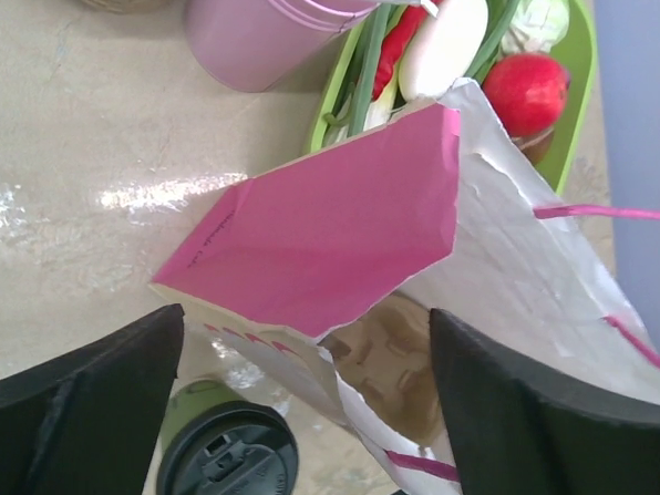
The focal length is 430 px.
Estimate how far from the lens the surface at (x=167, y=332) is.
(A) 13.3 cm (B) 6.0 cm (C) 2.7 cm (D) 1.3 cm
A
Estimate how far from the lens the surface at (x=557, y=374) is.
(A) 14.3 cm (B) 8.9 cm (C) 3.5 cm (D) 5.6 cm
B
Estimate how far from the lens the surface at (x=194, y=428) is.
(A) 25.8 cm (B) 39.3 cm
A
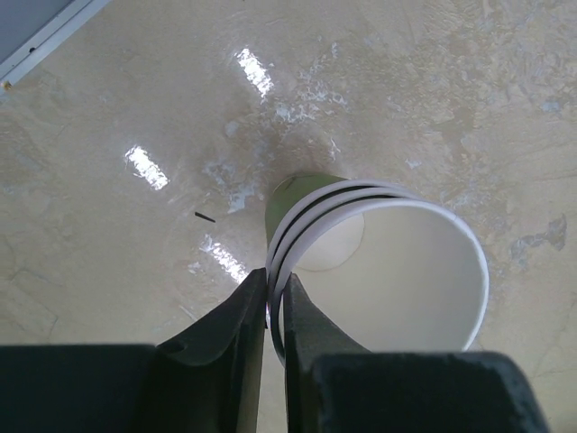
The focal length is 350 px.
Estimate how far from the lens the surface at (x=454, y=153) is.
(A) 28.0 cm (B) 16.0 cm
A
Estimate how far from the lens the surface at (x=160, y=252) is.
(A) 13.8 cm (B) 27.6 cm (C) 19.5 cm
B
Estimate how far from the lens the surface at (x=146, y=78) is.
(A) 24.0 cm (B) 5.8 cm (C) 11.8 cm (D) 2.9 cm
A
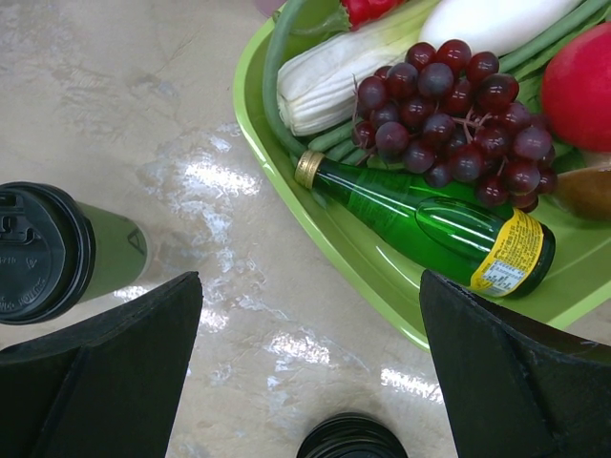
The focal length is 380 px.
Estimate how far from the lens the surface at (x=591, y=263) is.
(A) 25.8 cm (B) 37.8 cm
A
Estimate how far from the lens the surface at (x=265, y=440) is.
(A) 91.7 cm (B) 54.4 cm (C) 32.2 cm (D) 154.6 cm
C
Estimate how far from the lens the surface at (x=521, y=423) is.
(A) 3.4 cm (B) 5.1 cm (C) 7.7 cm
C
